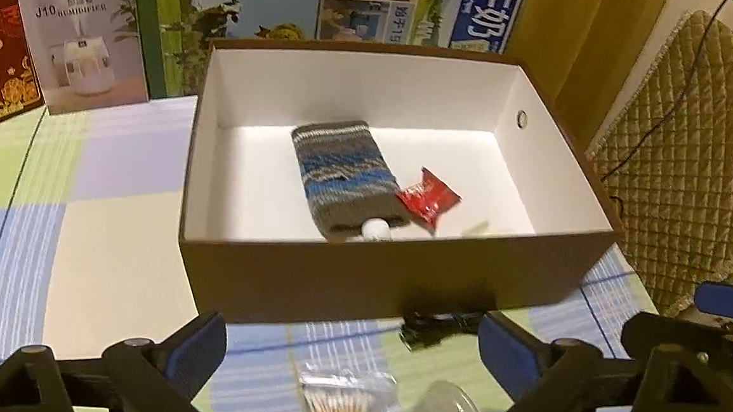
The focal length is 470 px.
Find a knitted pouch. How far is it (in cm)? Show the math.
Position in the image: (344, 175)
Endpoints: (304, 189), (387, 166)
Size in the image = √((387 - 304)² + (189 - 166)²) = 86 px
True size ≈ 9.1 cm
Depth = focal length · true size / size in the image = 470 · 9.1 / 86 = 49.7 cm
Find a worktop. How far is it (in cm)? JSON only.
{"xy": [49, 207], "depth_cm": 41.5}
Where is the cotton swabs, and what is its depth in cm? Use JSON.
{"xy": [344, 410], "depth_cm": 32.6}
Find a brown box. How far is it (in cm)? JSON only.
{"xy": [385, 270], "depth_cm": 33.2}
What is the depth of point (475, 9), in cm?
58.4
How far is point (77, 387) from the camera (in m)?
0.08
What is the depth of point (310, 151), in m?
0.48
